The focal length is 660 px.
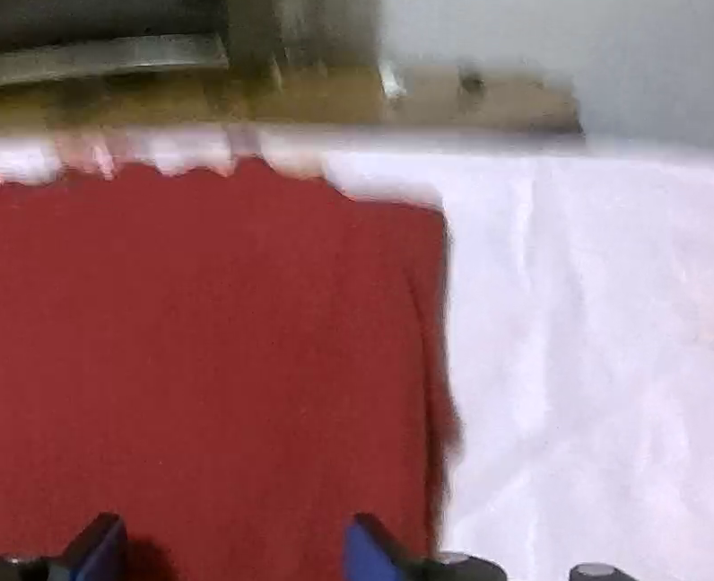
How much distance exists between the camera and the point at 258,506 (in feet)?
0.598

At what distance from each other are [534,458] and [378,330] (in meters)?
0.075

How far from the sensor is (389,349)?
0.241m

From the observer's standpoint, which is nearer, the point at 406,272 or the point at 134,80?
the point at 406,272

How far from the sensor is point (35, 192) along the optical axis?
0.334 meters

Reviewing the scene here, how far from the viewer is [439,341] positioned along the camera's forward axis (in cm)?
25.4

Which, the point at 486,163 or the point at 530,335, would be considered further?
the point at 486,163

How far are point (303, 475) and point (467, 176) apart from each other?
0.256 meters

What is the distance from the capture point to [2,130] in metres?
0.805

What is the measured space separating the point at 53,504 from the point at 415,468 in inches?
4.30

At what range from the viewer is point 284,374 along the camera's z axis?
0.228 meters

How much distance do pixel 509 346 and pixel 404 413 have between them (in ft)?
0.200

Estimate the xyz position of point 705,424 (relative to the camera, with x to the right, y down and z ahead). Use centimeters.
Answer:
(13.3, 4.5, 22.3)

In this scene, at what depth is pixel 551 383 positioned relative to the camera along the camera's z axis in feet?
0.772

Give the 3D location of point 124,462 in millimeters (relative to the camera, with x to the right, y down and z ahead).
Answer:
(-70, 52, 190)

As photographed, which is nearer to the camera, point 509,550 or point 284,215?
point 509,550

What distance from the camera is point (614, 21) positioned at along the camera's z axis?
1.088 m

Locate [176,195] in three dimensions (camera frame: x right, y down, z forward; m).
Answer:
(-0.091, -0.050, 0.333)

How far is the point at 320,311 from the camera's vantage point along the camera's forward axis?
0.259m

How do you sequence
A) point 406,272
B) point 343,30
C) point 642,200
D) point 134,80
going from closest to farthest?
1. point 406,272
2. point 642,200
3. point 134,80
4. point 343,30

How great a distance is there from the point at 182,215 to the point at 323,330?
0.109 metres

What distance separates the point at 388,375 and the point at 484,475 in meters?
0.049

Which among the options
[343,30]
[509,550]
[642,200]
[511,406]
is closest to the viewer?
[509,550]
